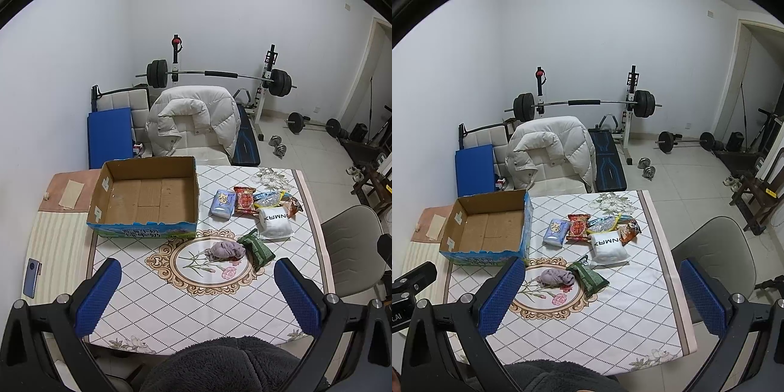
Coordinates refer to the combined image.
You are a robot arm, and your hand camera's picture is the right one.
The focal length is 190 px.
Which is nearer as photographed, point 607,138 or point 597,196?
point 597,196

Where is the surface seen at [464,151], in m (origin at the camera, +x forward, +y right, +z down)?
(1.064, -0.863, -0.320)

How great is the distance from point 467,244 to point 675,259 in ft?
2.99

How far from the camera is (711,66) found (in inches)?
62.26

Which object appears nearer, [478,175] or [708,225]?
[708,225]

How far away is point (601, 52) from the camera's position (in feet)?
5.23

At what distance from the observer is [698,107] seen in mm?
2089

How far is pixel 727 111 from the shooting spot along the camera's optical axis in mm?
1989

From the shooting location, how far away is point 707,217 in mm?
1546

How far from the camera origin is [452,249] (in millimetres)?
549

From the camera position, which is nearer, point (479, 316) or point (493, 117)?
point (479, 316)

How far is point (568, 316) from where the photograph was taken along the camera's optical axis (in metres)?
0.46

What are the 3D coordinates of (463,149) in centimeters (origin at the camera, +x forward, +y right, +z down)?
(105.9, -87.8, -33.0)

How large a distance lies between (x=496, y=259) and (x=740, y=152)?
3.53m

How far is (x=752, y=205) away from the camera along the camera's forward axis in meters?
1.61

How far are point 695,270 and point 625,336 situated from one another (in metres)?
0.48

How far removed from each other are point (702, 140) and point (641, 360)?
2927 mm
